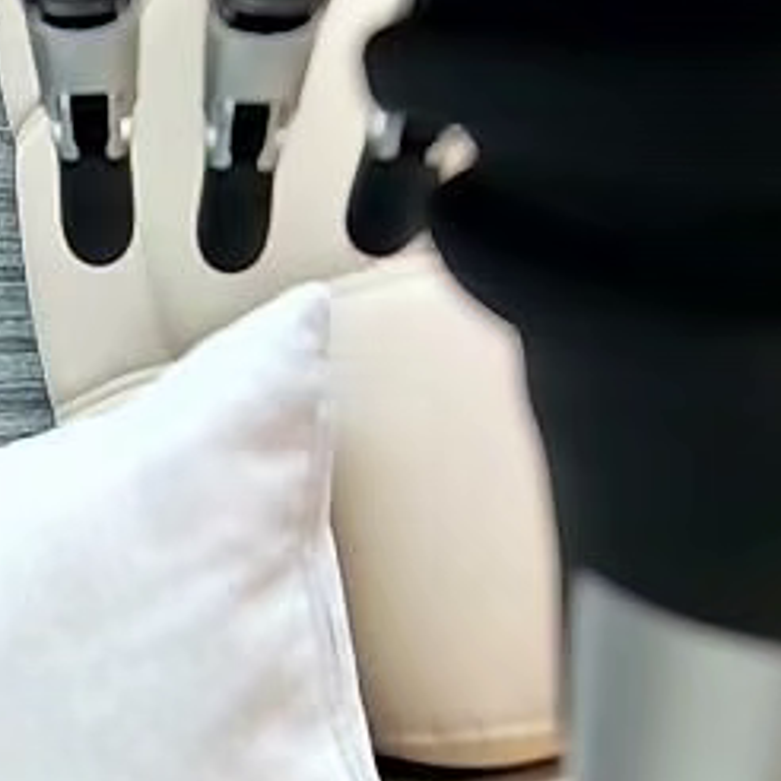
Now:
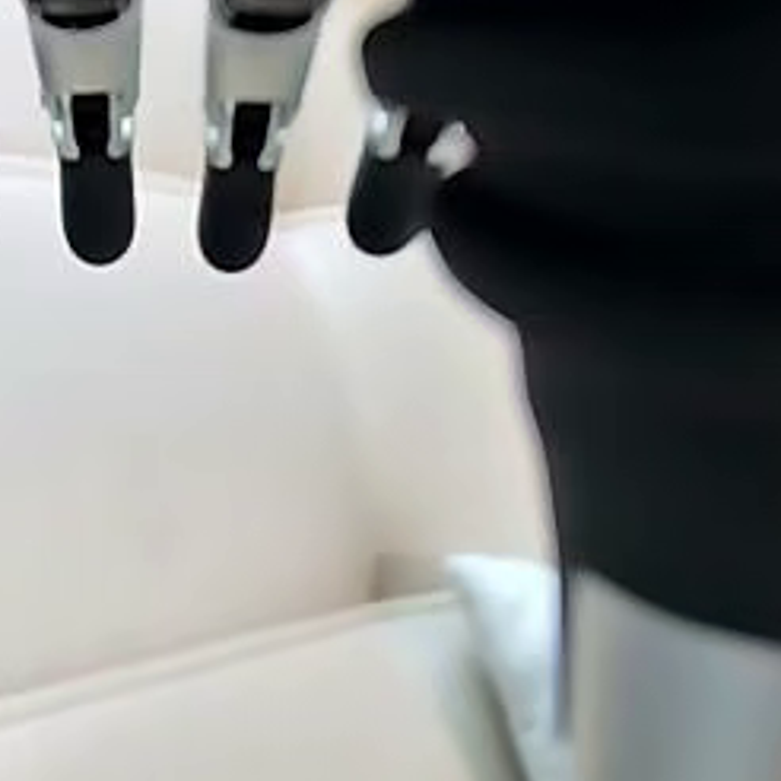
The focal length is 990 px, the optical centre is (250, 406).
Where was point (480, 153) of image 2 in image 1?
on the gripper
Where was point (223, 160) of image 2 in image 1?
on the gripper
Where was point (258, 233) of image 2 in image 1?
on the gripper
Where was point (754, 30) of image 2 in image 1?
on the gripper
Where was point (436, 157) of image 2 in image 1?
on the gripper
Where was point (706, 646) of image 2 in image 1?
on the gripper
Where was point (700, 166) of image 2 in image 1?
on the gripper
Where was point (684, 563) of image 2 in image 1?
on the gripper
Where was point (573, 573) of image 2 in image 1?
on the gripper
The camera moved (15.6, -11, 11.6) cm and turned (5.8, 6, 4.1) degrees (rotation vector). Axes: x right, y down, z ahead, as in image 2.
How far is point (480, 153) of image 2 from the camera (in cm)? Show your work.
Same point in image 1: it moves with the camera, so can't triangulate
Depth ≈ 6.4 cm
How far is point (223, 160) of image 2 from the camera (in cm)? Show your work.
Same point in image 1: it moves with the camera, so can't triangulate
Depth ≈ 17.5 cm
